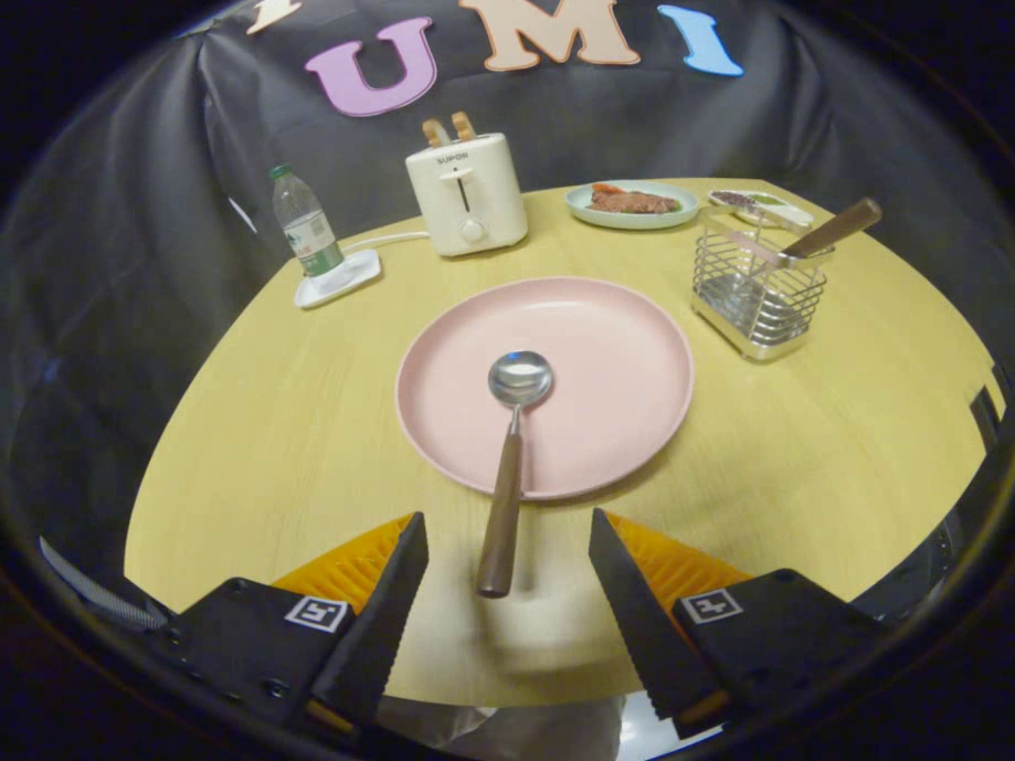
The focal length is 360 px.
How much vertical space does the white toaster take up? Roughly 15.9 centimeters.
